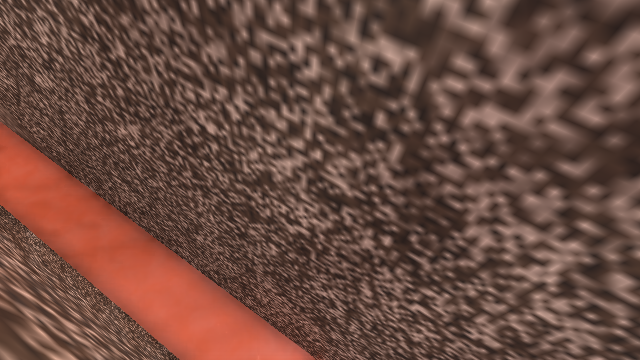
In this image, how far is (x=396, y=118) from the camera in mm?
169

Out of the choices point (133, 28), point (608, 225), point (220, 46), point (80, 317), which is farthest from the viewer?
point (133, 28)

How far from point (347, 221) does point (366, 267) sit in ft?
0.19

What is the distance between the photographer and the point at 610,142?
122 mm

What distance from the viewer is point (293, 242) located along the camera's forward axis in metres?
0.35

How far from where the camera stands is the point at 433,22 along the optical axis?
0.13 m

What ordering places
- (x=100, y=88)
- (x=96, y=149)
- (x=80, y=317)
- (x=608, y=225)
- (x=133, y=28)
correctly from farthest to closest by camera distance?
1. (x=96, y=149)
2. (x=100, y=88)
3. (x=133, y=28)
4. (x=80, y=317)
5. (x=608, y=225)

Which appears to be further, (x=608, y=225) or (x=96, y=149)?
(x=96, y=149)

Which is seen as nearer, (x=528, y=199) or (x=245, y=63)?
(x=528, y=199)

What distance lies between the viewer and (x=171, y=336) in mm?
683

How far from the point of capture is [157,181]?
47.9 centimetres

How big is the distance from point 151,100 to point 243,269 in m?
0.31

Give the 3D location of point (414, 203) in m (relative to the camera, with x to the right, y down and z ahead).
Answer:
(0.057, 0.014, 0.203)

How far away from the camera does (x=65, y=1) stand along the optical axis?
0.28 metres

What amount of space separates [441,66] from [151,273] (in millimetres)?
792

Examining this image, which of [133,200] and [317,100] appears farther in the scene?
[133,200]

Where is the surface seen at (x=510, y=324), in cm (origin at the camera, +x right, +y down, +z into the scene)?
(13.0, 9.8, 23.0)

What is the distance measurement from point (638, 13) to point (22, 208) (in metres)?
1.09

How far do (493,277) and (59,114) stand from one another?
64.0 cm

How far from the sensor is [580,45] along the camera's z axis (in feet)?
0.35

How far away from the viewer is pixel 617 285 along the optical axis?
16.1 cm

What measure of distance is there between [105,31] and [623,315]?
15.50 inches

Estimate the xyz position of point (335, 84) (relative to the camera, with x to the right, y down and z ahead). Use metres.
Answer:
(0.008, -0.050, 0.176)
